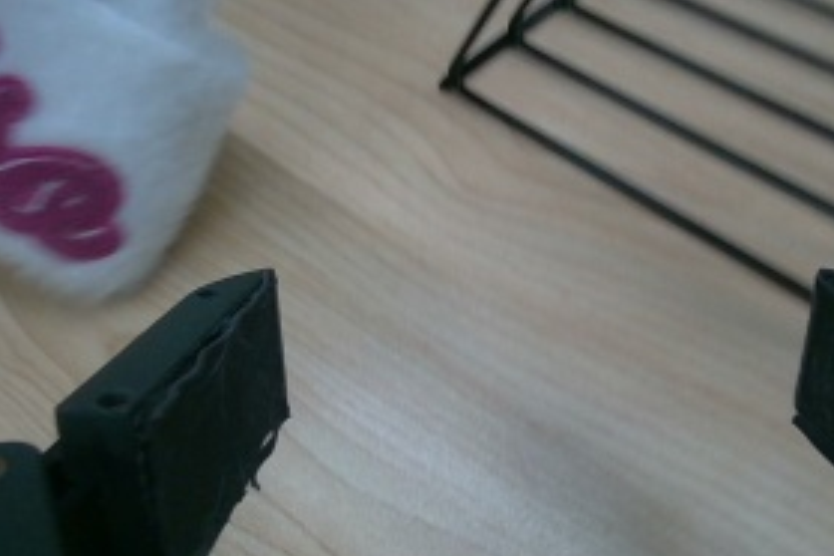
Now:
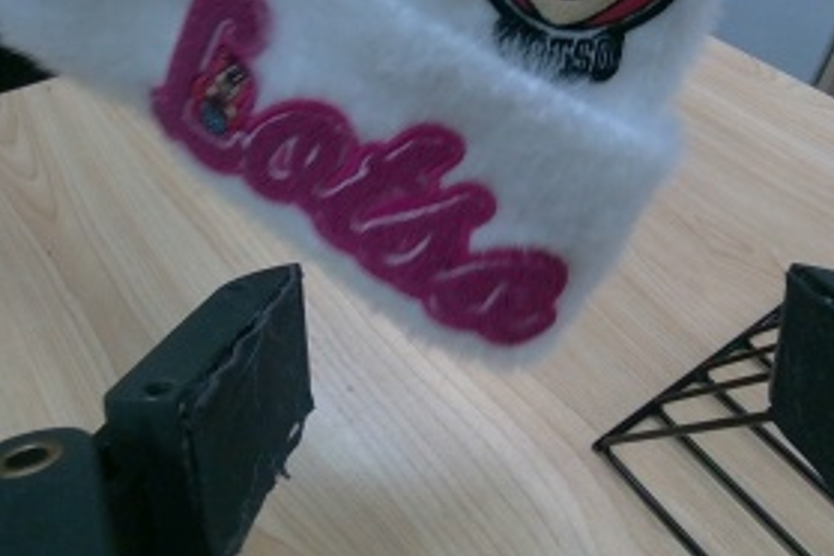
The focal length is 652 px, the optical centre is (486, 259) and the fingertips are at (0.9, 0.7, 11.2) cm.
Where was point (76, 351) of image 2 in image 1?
out of view
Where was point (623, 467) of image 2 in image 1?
[482, 98]
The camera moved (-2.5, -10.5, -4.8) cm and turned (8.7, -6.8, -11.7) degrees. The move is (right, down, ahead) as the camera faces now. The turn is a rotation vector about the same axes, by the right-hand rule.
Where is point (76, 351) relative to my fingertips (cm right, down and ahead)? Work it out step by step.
Same point in image 1: out of view, so can't triangulate
Depth ≈ 29.2 cm
Right of the camera ≈ -18.5 cm
Down from the camera ≈ 4.2 cm
Offset = (right, down, depth) - fingertips = (-18.5, 4.2, 29.2) - (0.9, 0.7, 11.2) = (-19.4, 3.5, 18.0) cm
Between the fingers? no
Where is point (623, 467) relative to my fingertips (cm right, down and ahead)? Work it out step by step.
Same point in image 1: (482, 98)
Lens distortion: small
Corrected for the turn = (482, 98) rotated by (-8.7, 6.8, 11.7) degrees = (581, 209)
Shift in y = 209 - 467 = -258 px
Pixels from centre = 209 - 259 = -50 px
Depth = (focal length × move down - pixels from centre × move ahead) / shift = (652 × (-10.5) - (-50) × (-4.8)) / (-258) = (-6846 - 240) / (-258) = -7086 / (-258) = 27.5 cm
Right of the camera = (x - centre x) × depth / focal length = (623 - 486) × 27.5 / 652 = 5.8 cm
Down from the camera = (y - centre y) × depth / focal length = (467 - 259) × 27.5 / 652 = 8.8 cm
Offset = (right, down, depth) - fingertips = (5.8, 8.8, 27.5) - (0.9, 0.7, 11.2) = (4.9, 8.1, 16.3) cm
Between the fingers? no
